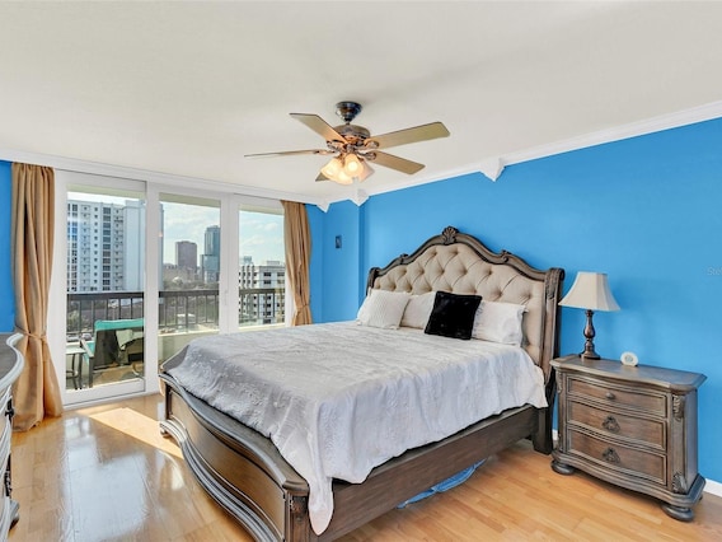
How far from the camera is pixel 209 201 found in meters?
4.59

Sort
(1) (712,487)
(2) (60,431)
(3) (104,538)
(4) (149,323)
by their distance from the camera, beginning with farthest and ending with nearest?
(4) (149,323)
(2) (60,431)
(1) (712,487)
(3) (104,538)

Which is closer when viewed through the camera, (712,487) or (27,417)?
(712,487)

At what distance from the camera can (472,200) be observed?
3.87 m

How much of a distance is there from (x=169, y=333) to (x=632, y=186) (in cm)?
467

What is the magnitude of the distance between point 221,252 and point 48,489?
286cm

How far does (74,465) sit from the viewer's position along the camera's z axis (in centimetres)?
260

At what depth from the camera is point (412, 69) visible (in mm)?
2008

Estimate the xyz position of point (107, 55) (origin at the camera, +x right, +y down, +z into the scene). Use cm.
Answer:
(-126, -107, 183)

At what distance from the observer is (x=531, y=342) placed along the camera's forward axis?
3.16 m

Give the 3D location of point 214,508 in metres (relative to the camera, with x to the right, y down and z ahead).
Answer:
(-0.86, 1.38, 2.19)

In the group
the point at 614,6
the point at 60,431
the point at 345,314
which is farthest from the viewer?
the point at 345,314

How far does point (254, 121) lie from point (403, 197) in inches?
89.3

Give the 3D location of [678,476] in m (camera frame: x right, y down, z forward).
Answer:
(1.80, 1.17, 2.24)

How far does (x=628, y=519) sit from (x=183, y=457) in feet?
9.25

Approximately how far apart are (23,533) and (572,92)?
3888 mm

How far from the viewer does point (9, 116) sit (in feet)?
8.35

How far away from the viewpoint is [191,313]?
449 cm

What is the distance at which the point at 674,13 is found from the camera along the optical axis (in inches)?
63.9

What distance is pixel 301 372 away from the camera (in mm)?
2136

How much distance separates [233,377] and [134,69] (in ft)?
5.90

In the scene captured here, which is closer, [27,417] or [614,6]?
[614,6]

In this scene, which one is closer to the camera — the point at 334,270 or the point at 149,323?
the point at 149,323
